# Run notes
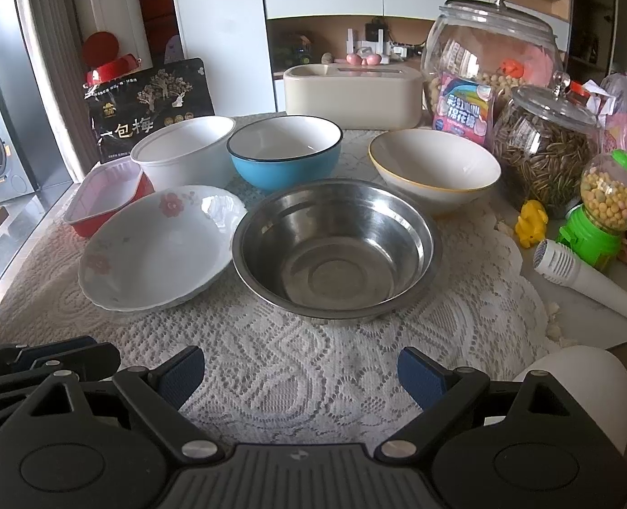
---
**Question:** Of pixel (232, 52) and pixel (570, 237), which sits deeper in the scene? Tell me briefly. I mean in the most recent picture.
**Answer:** Seen from the camera, of pixel (232, 52) and pixel (570, 237) the further one is pixel (232, 52).

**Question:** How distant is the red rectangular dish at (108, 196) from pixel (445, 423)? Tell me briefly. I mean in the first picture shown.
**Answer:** distance from pixel (445, 423) to the red rectangular dish at (108, 196) is roughly 55.9 cm

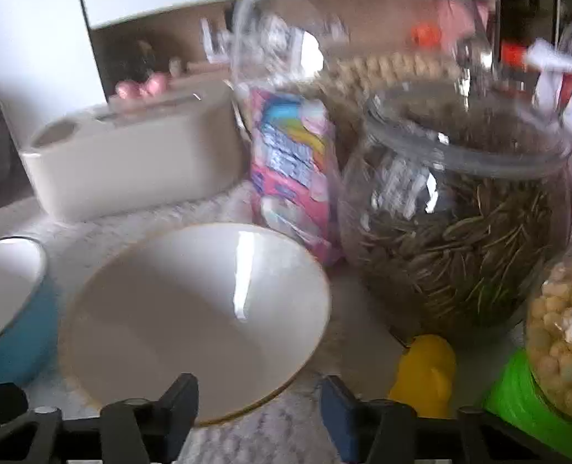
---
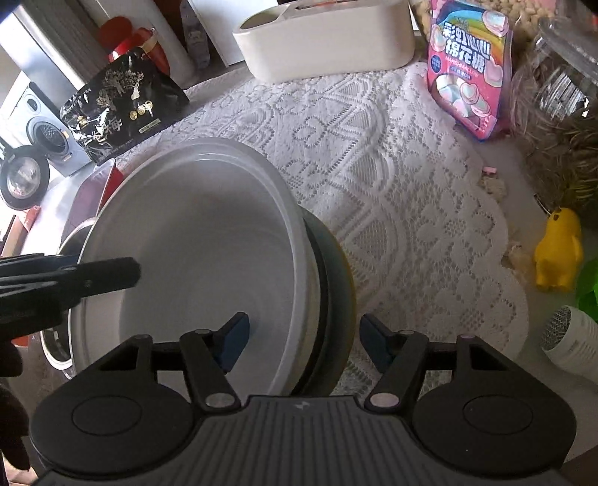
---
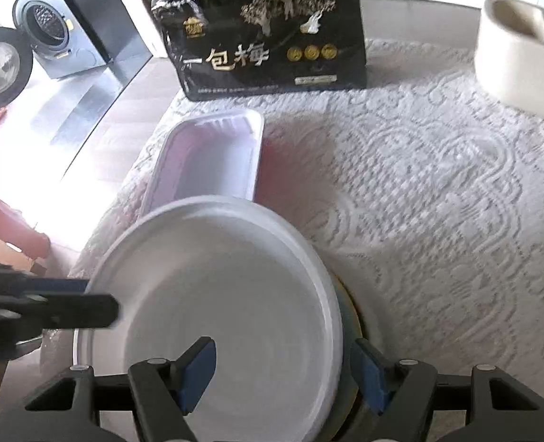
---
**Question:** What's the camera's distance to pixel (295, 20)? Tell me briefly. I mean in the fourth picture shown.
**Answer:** Pixel (295, 20) is at a depth of 34.4 cm.

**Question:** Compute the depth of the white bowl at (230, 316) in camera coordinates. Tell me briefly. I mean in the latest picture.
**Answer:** Seen from the camera, the white bowl at (230, 316) lies at a depth of 17.1 cm.

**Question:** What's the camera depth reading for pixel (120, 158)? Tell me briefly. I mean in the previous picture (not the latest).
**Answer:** The z-distance from the camera to pixel (120, 158) is 42.6 cm.

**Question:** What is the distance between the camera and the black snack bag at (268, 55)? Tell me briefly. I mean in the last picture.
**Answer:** The estimated depth of the black snack bag at (268, 55) from the camera is 37.9 cm.

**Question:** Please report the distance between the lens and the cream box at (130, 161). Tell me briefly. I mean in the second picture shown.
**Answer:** The cream box at (130, 161) sits 39.2 cm from the camera.

